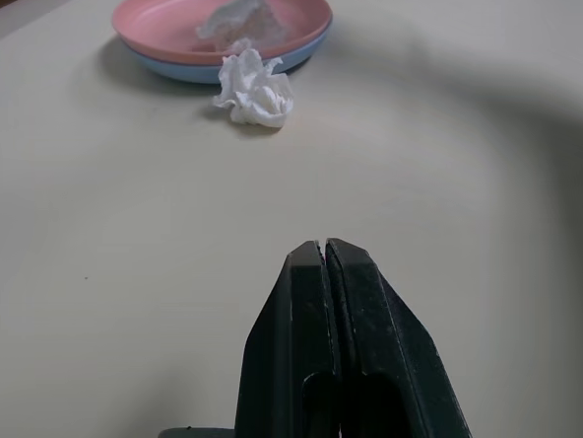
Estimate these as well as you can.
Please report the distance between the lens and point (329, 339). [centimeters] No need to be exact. 6 cm.
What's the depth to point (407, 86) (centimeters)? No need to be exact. 30 cm.
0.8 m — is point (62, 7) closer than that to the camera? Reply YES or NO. YES.
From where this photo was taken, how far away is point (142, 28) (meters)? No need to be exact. 0.35 m.
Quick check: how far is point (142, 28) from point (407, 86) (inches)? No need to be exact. 10 in.
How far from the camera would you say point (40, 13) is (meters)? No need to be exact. 0.43 m.
